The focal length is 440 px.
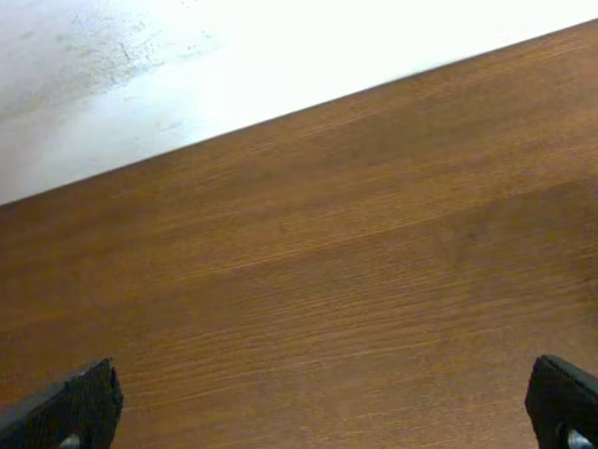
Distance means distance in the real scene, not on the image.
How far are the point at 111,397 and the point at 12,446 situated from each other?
2.9cm

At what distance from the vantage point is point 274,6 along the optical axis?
327 millimetres

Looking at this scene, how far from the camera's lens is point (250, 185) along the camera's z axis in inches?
17.49

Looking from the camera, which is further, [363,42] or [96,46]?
[363,42]

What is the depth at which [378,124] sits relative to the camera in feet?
1.389

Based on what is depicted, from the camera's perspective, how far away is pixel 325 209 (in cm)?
41.4

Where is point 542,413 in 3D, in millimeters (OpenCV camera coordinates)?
(51, 40, 87)

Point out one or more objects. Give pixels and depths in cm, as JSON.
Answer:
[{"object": "white wall", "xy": [166, 52], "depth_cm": 35.5}]

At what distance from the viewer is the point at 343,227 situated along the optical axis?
15.91 inches

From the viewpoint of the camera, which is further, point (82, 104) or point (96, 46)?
point (82, 104)

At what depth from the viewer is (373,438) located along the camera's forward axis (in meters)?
0.346

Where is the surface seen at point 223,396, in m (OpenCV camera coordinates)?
(-0.067, 0.154, 0.392)

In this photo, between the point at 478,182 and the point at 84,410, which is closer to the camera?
the point at 84,410

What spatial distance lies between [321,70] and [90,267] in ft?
1.029

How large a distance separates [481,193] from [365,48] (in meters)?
0.165

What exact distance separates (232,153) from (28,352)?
29.5 cm

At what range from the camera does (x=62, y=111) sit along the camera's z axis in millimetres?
401

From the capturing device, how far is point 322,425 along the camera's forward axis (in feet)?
1.183
